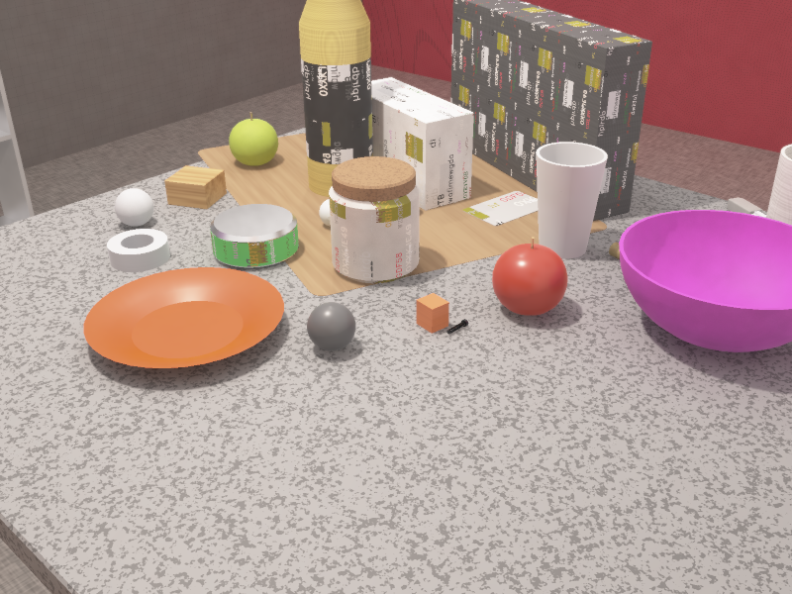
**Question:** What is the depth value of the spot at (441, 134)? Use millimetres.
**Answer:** The spot at (441, 134) is at a depth of 921 millimetres.

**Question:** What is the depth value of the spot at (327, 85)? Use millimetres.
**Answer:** The spot at (327, 85) is at a depth of 924 millimetres.

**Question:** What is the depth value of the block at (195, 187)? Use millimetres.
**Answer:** The block at (195, 187) is at a depth of 952 millimetres.

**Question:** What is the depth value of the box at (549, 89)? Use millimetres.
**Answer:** The box at (549, 89) is at a depth of 928 millimetres.

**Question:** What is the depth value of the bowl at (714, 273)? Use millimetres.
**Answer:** The bowl at (714, 273) is at a depth of 786 millimetres.

